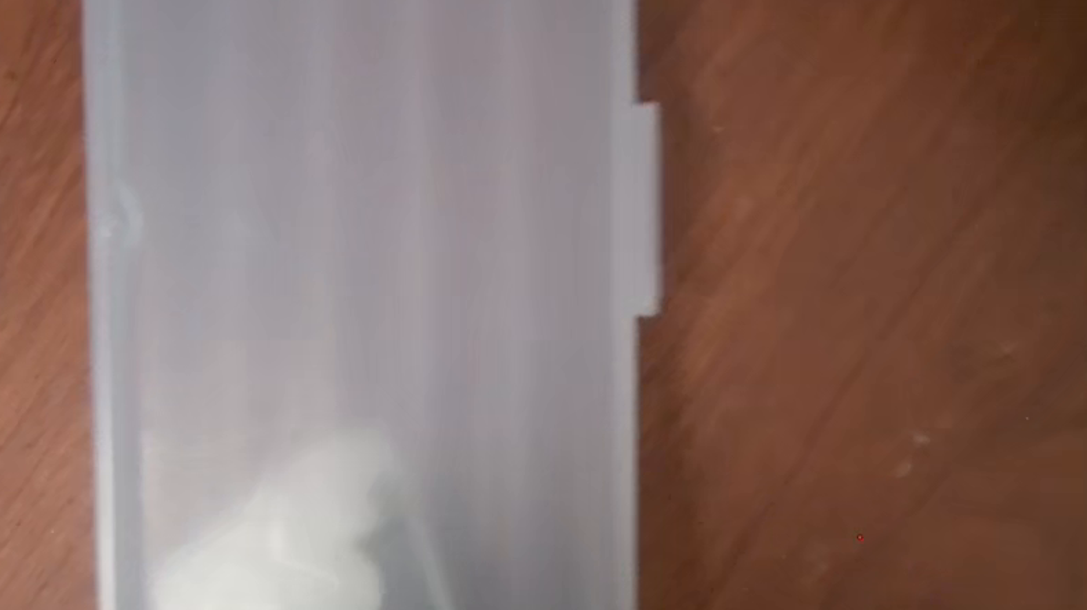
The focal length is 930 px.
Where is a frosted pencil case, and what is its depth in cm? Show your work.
Position in the image: (364, 309)
Edges: (91, 341), (635, 329)
Size in pixels = sqrt((635 - 91)**2 + (341 - 329)**2) = 544 px
Physical size ~ 7.6 cm
Depth = focal length * physical size / size in pixels = 930 * 7.6 / 544 = 13.0 cm
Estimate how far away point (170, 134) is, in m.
0.129
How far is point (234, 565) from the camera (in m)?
0.126
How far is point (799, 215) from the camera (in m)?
0.131
